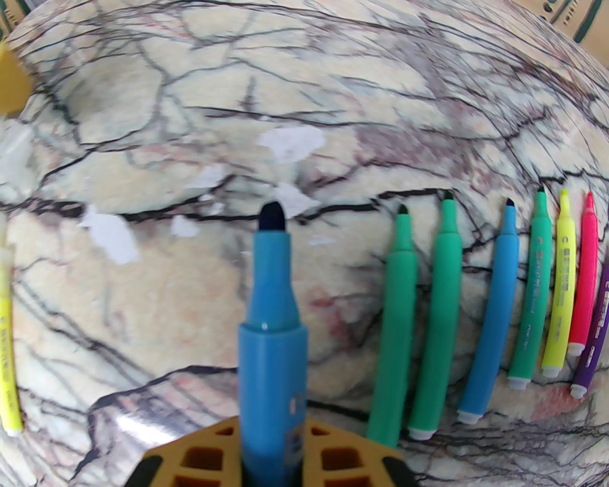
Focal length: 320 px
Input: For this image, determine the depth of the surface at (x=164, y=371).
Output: Approximately 14.1 centimeters.
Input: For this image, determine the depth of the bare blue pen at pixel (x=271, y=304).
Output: Approximately 6.1 centimeters.
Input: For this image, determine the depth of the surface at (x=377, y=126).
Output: Approximately 16.9 centimeters.
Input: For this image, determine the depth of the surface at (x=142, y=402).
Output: Approximately 13.8 centimeters.
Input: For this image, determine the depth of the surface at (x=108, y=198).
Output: Approximately 17.1 centimeters.
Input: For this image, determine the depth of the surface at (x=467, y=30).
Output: Approximately 19.6 centimeters.
